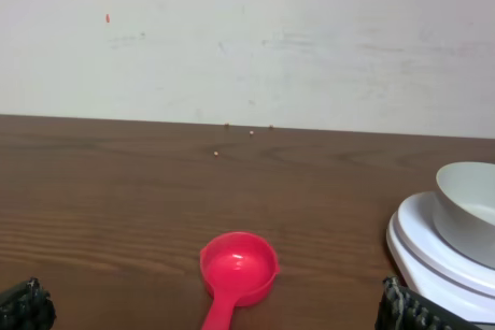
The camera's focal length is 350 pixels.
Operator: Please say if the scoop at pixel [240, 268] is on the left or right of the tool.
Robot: Right.
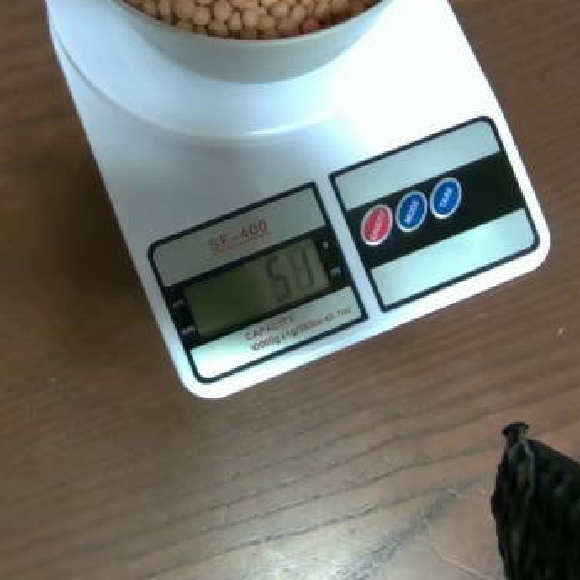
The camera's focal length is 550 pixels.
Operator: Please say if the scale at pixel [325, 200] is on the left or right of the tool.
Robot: Right.
